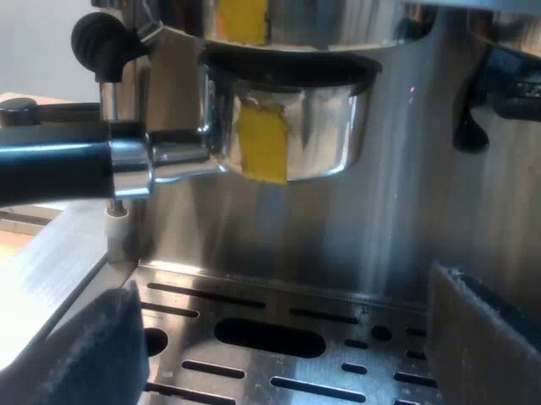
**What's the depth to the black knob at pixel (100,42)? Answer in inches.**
9.1

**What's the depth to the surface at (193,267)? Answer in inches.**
11.7

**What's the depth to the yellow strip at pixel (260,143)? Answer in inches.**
6.5

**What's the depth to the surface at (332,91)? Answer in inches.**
6.1

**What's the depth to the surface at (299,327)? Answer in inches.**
10.4

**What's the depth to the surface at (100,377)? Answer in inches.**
3.3

